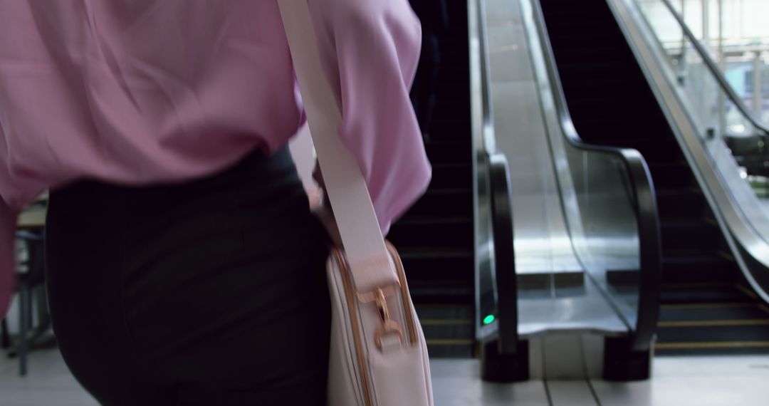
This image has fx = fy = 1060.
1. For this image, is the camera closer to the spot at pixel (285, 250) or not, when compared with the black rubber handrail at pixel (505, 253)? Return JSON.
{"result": true}
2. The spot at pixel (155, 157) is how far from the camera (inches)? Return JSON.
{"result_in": 83.8}
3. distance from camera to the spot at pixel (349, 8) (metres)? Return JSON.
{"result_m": 2.101}
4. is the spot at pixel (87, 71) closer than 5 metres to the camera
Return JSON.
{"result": true}
